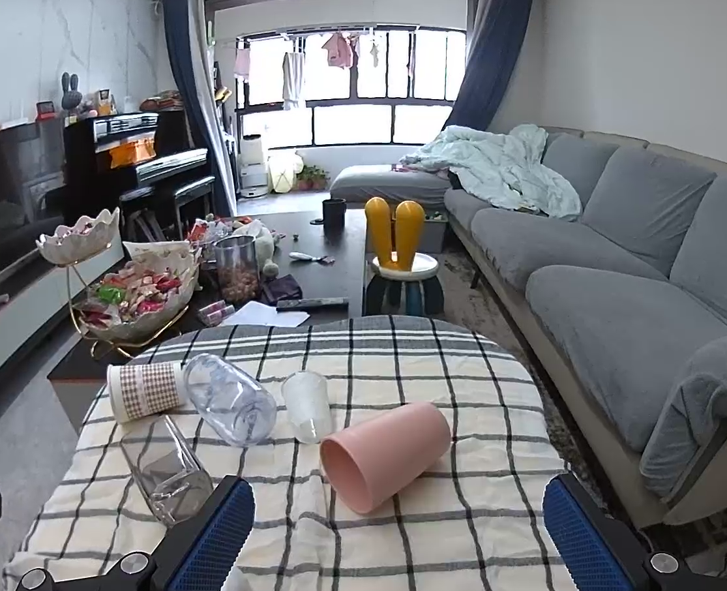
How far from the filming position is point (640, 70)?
5.150 ft

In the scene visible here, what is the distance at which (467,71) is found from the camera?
2892mm

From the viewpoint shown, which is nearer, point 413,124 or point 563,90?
point 563,90

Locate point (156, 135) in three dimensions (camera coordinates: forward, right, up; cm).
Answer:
(287.9, -172.9, 141.2)

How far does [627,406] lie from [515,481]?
1.450 ft

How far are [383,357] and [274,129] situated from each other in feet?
15.050

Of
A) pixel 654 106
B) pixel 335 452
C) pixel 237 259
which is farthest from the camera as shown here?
pixel 654 106

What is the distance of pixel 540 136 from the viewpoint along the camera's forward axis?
2.417 meters

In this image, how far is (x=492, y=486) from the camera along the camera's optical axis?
0.328 m

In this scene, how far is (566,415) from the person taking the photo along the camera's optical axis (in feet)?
3.451

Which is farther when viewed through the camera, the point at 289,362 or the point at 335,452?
the point at 289,362

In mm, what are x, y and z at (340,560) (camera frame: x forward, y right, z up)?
(267, -23, -206)

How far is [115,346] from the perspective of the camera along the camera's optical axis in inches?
26.78

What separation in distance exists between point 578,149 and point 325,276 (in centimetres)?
184.0

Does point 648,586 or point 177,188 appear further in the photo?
point 177,188

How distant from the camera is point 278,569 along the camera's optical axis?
25.7 cm

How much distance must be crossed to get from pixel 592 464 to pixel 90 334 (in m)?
1.233

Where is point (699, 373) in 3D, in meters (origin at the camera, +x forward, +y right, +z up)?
(0.403, 0.460, -0.084)

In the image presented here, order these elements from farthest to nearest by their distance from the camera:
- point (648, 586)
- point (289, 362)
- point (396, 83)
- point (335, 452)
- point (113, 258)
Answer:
1. point (396, 83)
2. point (113, 258)
3. point (289, 362)
4. point (335, 452)
5. point (648, 586)

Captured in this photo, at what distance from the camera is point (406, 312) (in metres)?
1.550

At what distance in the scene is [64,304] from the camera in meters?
1.623

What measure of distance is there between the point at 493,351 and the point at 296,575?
0.395 metres

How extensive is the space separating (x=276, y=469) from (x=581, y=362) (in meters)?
0.716
